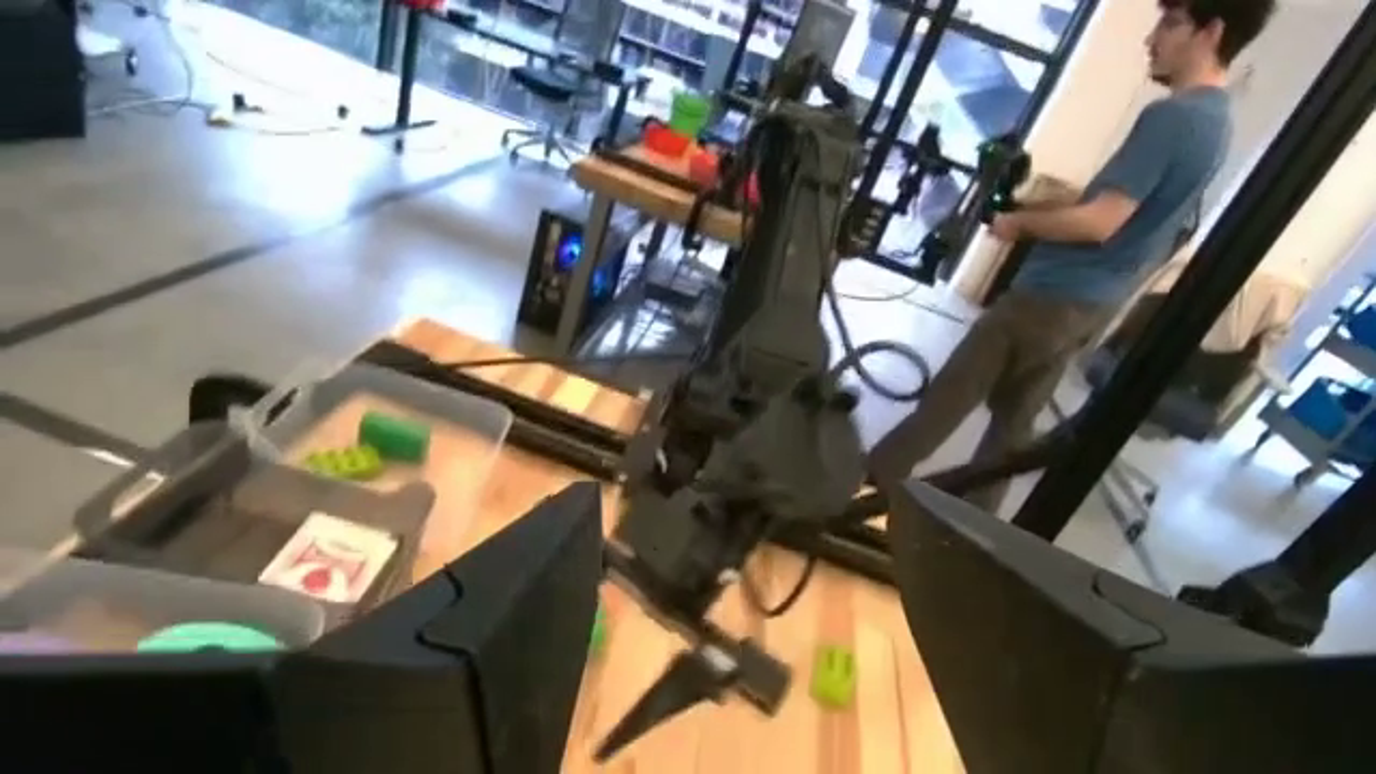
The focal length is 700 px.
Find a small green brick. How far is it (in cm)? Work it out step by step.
Pixel: (833, 667)
Edges: (833, 646), (833, 708)
Span in the image = 708 − 646 = 62 px
Real span ≈ 5.3 cm
Distance from the camera = focal length × real span ÷ span in the image = 700 × 5.3 ÷ 62 = 59.8 cm
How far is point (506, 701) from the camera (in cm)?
6.6
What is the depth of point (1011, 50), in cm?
417.5
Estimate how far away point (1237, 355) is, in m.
2.807
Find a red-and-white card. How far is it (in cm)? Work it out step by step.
Pixel: (327, 566)
Edges: (286, 546), (379, 573)
Span in the image = √((379 − 286)² + (573 − 546)²) = 97 px
Real span ≈ 7.5 cm
Distance from the camera = focal length × real span ÷ span in the image = 700 × 7.5 ÷ 97 = 54.1 cm
